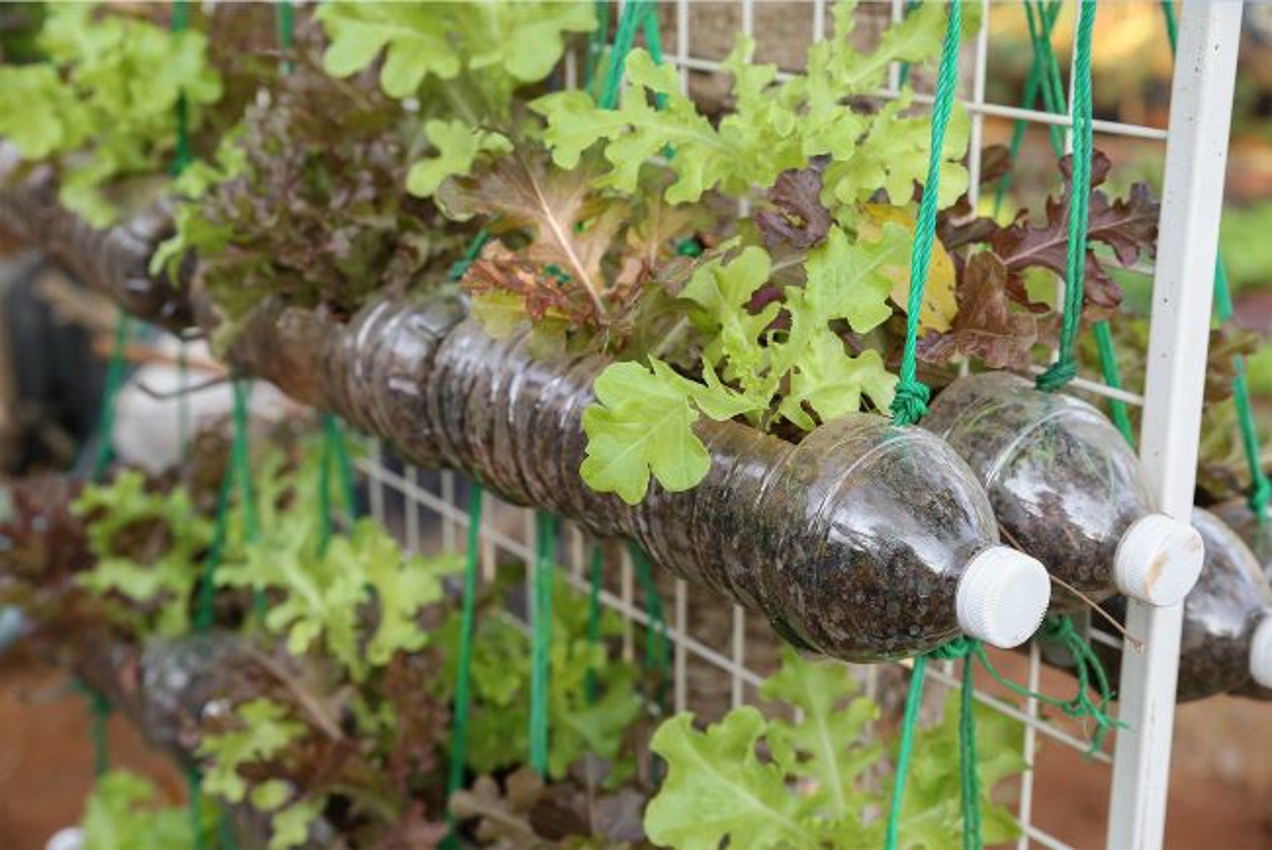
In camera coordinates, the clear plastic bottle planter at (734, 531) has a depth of eighty-two centimetres.
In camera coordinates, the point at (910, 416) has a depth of eighty-two centimetres.
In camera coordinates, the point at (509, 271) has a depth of ninety-three centimetres.
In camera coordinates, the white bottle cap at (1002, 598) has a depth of seventy-seven centimetres.
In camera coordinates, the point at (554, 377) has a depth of ninety-two centimetres.
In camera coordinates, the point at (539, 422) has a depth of ninety-two centimetres.
